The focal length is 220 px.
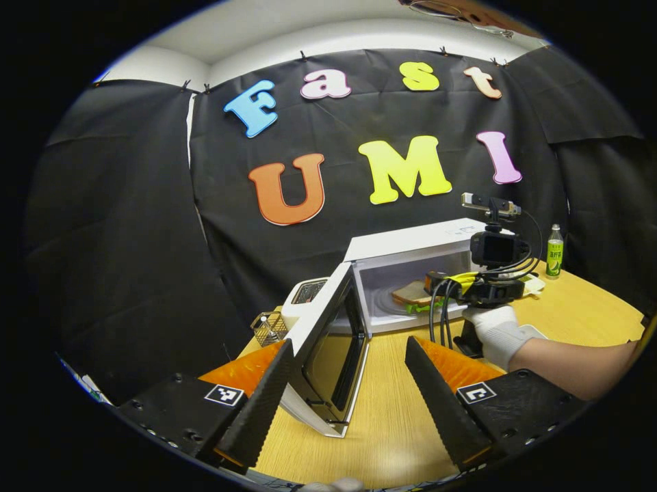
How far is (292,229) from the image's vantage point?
2.692 ft

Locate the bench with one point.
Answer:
(391,417)

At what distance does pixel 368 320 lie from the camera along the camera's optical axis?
1.600 ft

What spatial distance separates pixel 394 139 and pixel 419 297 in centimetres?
67.8

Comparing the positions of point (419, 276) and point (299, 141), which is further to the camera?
point (299, 141)

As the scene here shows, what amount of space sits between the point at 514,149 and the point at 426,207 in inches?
23.33

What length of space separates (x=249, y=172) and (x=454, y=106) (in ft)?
3.15

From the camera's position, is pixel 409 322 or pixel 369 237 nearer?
pixel 409 322

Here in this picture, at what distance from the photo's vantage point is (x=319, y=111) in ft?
2.46

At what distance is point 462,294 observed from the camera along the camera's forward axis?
258 mm

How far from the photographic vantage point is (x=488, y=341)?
0.20m

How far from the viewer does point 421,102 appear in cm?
69.8

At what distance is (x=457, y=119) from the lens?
2.247ft

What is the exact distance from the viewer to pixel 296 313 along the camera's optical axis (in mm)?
439

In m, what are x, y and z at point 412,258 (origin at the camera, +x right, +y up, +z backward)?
(0.170, -0.029, -0.420)

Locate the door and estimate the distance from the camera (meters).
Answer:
(322, 341), 0.260 meters

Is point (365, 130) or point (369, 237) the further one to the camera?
point (365, 130)

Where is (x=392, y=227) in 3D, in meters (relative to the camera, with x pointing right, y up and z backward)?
(0.240, 0.081, -0.794)

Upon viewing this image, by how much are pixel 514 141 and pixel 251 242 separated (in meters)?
1.28
